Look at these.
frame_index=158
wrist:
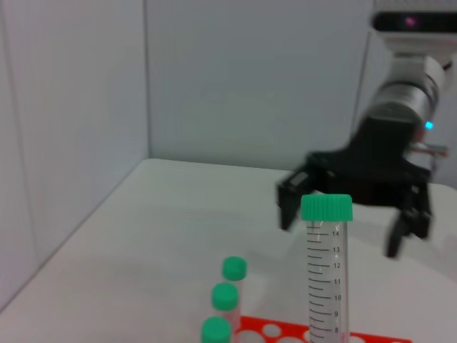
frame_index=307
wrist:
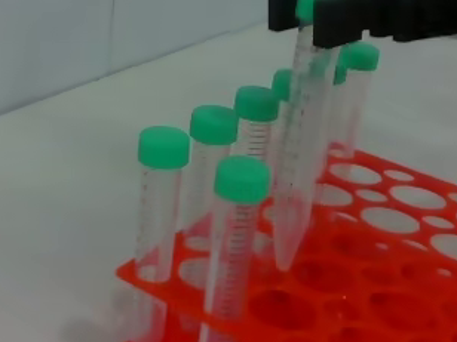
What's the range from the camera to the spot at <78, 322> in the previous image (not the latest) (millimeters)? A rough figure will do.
451 mm.
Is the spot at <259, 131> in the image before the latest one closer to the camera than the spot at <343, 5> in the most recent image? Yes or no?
No.
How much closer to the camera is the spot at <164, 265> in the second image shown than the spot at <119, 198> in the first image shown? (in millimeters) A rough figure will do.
316 mm.
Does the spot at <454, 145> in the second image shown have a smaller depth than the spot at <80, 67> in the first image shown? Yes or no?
No.
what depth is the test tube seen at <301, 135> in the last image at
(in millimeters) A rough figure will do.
414 mm.
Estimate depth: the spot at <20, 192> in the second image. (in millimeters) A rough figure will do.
542 mm.
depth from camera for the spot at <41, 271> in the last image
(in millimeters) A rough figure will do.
470 mm.
